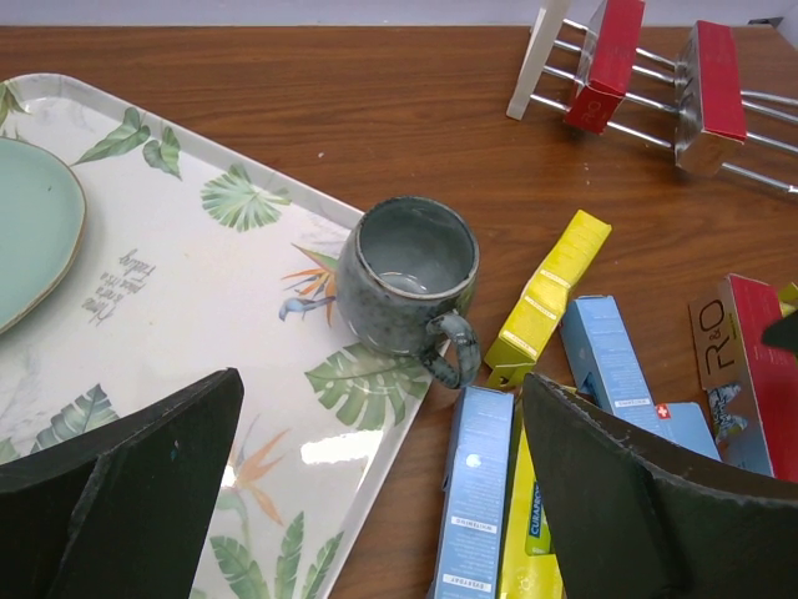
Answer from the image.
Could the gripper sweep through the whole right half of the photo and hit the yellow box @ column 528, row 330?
yes
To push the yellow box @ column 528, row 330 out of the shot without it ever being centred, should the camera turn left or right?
left
